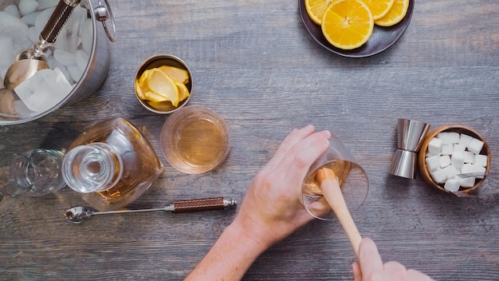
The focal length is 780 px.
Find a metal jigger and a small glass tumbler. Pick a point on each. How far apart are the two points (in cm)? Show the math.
Metal jigger: at (407, 147), depth ≈ 106.2 cm
Small glass tumbler: at (345, 180), depth ≈ 98.5 cm
Gap across the image ≈ 10.3 cm
Depth gap = 106.2 - 98.5 = 7.7 cm
Total distance = sqrt(gap across the image^2 + depth gap^2) = sqrt(10.3^2 + 7.7^2) = 12.9 cm
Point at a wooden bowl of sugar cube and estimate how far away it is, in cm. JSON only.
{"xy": [454, 159], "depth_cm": 104.8}
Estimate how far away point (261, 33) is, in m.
1.098
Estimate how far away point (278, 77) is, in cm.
109.6
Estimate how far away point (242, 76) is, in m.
1.098
